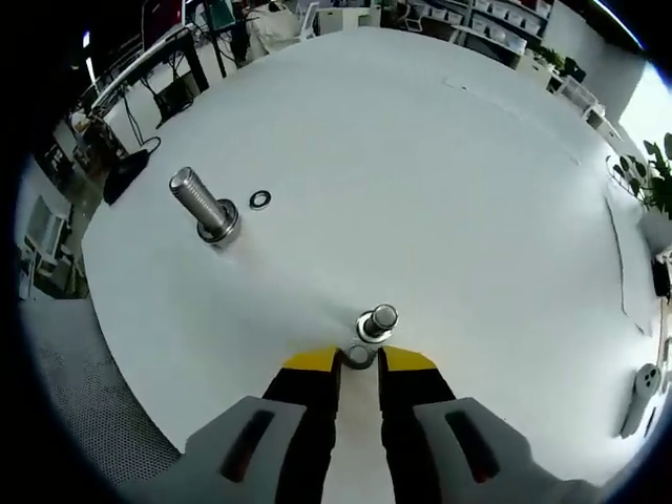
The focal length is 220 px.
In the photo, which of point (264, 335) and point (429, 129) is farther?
point (429, 129)

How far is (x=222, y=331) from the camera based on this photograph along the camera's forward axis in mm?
134

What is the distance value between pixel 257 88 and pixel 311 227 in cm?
30.7

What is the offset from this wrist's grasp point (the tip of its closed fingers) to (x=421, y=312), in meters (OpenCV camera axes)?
(0.039, -0.015, 0.007)

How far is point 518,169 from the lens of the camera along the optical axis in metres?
0.183

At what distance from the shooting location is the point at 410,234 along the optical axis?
15.6 centimetres

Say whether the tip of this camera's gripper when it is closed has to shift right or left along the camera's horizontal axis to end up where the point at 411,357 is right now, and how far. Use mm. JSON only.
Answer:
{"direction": "right", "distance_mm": 21}

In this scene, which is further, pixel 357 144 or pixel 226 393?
pixel 357 144

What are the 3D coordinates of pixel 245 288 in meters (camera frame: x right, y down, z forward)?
(-0.071, 0.027, 0.146)

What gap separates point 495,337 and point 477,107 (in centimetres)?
31.2

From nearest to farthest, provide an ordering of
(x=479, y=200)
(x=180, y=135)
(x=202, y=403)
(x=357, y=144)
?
(x=202, y=403) < (x=479, y=200) < (x=357, y=144) < (x=180, y=135)

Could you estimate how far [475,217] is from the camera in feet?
0.525

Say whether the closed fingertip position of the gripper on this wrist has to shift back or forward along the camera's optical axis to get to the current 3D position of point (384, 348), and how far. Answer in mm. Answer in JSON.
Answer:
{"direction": "back", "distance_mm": 23}

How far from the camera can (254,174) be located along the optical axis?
0.621ft

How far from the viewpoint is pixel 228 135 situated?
22.4 cm

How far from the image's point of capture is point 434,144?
19.6 cm

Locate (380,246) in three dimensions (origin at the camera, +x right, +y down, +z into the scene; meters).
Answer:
(0.026, -0.003, 0.154)

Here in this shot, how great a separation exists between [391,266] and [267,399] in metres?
0.112

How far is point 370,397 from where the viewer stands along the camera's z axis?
0.115 meters

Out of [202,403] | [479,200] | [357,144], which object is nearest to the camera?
[202,403]

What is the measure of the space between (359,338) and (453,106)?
1.011 ft

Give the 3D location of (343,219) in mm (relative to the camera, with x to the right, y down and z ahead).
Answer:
(0, -22, 164)

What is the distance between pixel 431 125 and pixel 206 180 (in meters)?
0.256

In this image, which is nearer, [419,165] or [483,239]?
[483,239]

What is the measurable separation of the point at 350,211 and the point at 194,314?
5.83 inches

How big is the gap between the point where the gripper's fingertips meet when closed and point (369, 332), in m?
0.008

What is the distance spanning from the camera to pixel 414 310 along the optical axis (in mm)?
135
